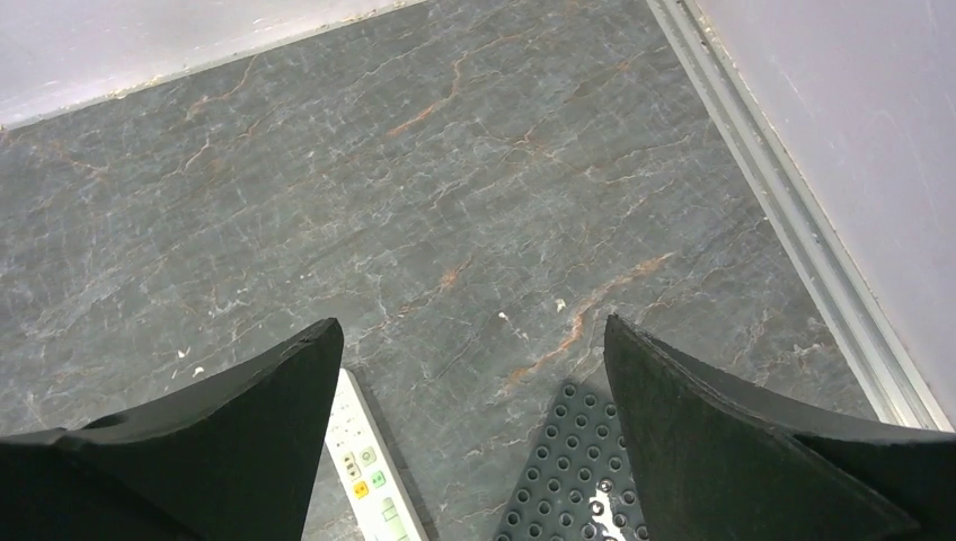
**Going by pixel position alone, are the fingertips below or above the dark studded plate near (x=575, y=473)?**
above

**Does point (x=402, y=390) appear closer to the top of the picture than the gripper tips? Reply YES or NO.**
NO

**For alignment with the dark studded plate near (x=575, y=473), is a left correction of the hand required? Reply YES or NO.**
NO

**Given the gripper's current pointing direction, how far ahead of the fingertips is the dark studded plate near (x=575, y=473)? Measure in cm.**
2.5

